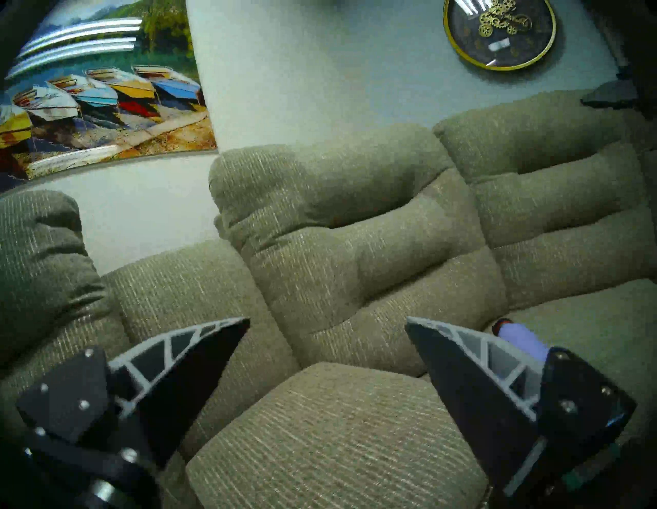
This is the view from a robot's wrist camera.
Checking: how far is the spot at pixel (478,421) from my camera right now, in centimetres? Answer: 6.6 centimetres
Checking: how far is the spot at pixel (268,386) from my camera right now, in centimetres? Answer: 49.4 centimetres
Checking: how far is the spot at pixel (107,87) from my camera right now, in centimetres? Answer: 61.0 centimetres
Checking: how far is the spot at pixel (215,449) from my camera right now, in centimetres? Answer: 30.6 centimetres
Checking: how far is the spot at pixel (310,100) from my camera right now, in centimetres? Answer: 121.8 centimetres
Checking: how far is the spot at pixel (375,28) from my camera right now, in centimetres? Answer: 136.0 centimetres
